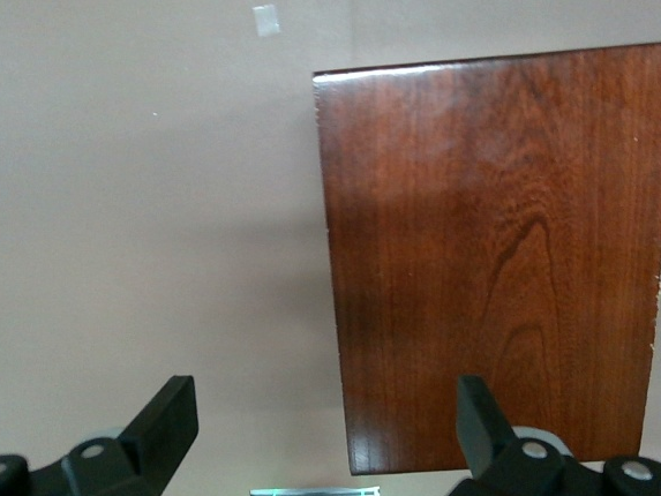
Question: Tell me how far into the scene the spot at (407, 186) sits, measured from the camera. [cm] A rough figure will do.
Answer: 32 cm

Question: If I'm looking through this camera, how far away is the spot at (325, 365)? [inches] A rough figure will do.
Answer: 24 in

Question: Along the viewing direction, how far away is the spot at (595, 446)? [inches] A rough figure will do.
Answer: 15 in

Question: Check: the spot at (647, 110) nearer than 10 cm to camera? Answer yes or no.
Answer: no

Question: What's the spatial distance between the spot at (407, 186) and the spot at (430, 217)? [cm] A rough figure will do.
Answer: 3 cm

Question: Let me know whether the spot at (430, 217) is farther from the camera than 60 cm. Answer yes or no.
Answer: no

